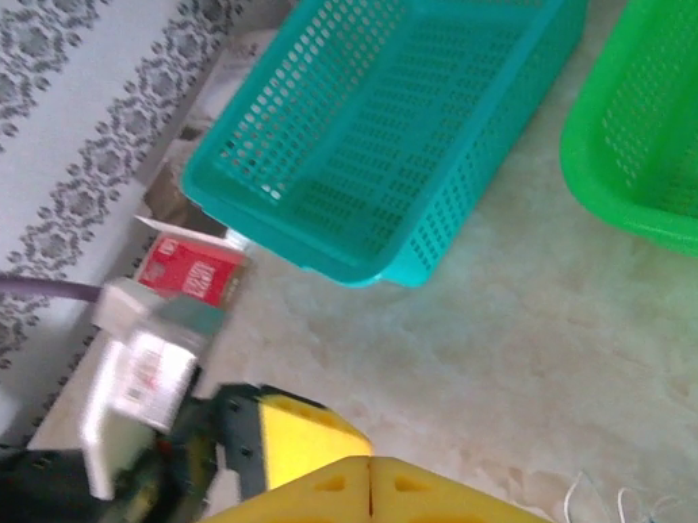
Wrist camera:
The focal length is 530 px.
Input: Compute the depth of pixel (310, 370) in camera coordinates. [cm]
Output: About 46.1 cm from the camera.
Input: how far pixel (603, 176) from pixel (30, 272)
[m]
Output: Just about 0.613 m.
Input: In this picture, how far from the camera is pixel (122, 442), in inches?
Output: Depth: 8.1 in.
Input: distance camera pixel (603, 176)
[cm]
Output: Its depth is about 32.8 cm.
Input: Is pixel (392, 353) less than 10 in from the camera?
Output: no
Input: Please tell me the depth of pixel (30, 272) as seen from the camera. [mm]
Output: I'd estimate 627 mm.
